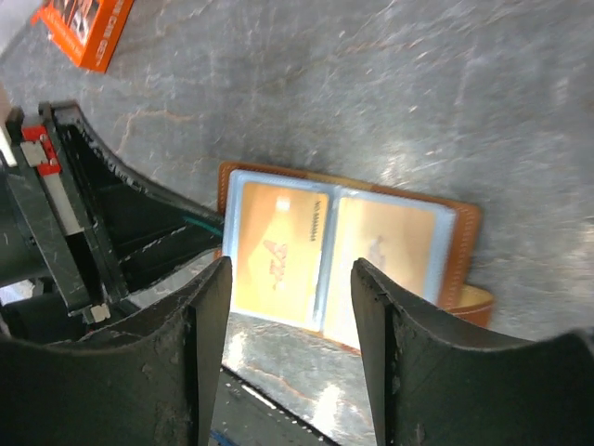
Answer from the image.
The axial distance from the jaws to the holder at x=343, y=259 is 4 centimetres.
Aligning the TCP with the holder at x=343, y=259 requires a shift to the right.
